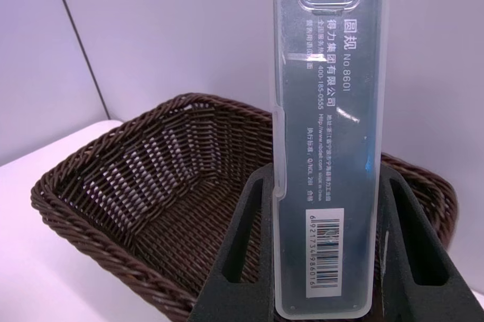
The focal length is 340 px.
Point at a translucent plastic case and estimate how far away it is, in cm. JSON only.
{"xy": [328, 158], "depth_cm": 10.3}
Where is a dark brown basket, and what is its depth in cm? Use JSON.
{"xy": [109, 173], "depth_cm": 32.2}
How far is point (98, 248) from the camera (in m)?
0.231
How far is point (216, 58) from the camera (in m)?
0.360
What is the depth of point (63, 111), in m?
0.496
